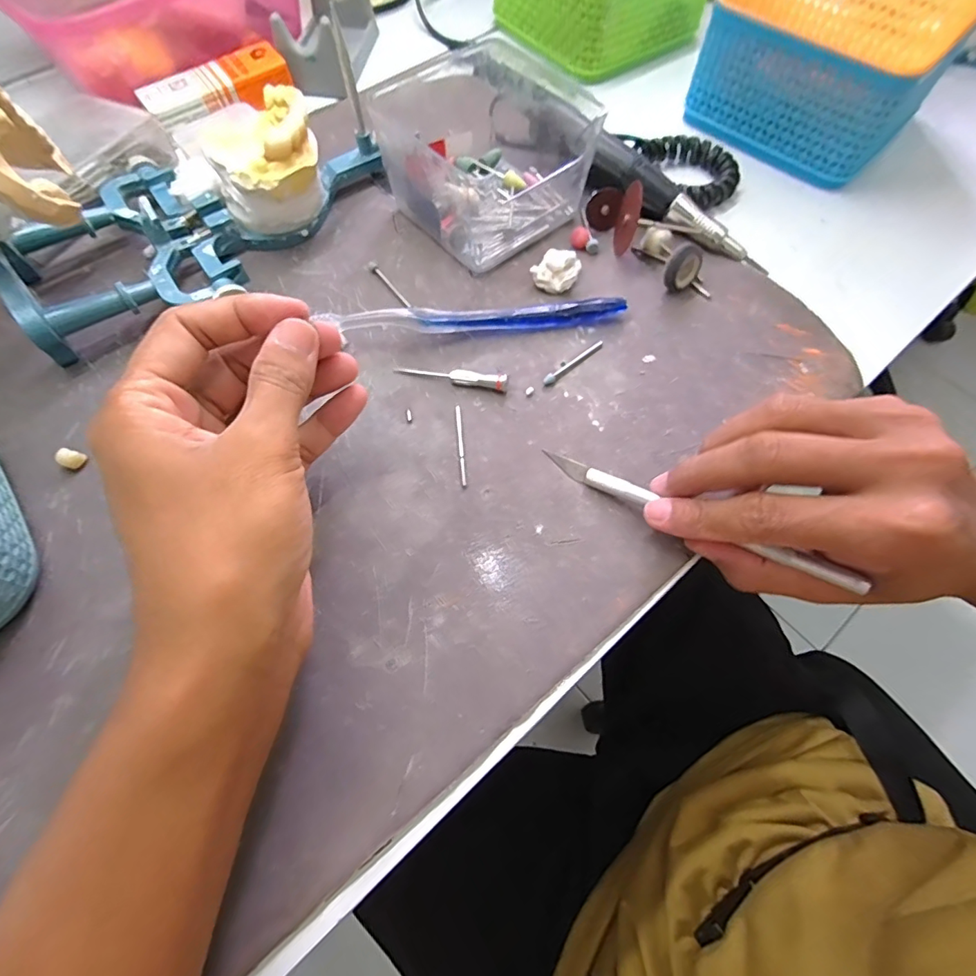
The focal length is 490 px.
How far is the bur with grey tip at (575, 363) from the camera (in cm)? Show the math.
Edges: (543, 385), (603, 342)
Physical size across the view ≈ 3.9 cm
Size in the image = √((603 - 543)² + (385 - 342)²) = 74 px
Distance = focal length · physical size / size in the image = 490 · 3.9 / 74 = 25.8 cm
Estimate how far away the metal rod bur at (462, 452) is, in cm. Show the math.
Edges: (457, 405), (464, 489)
Physical size across the view ≈ 4.1 cm
Size in the image = √((464 - 457)² + (489 - 405)²) = 84 px
Distance = focal length · physical size / size in the image = 490 · 4.1 / 84 = 23.9 cm
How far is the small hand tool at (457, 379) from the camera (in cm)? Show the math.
Edges: (394, 370), (507, 384)
Physical size across the view ≈ 5.9 cm
Size in the image = √((507 - 394)² + (384 - 370)²) = 114 px
Distance = focal length · physical size / size in the image = 490 · 5.9 / 114 = 25.4 cm
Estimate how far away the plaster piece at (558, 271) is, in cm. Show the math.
Edges: (529, 271), (581, 271)
Physical size across the view ≈ 2.9 cm
Size in the image = 581 - 529 = 52 px
Distance = focal length · physical size / size in the image = 490 · 2.9 / 52 = 27.3 cm
